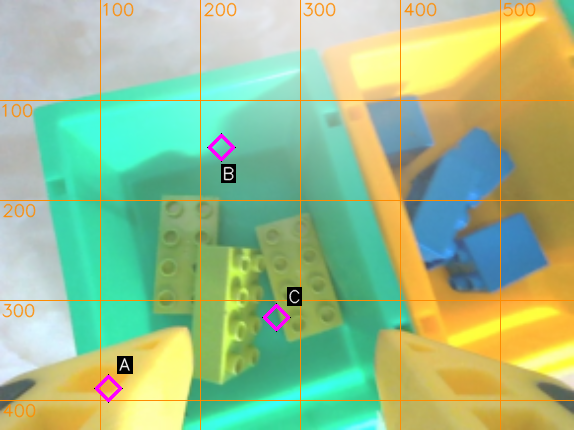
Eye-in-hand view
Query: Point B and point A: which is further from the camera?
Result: point B
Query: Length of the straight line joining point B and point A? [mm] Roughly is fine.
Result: 148 mm
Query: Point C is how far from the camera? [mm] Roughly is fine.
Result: 201 mm
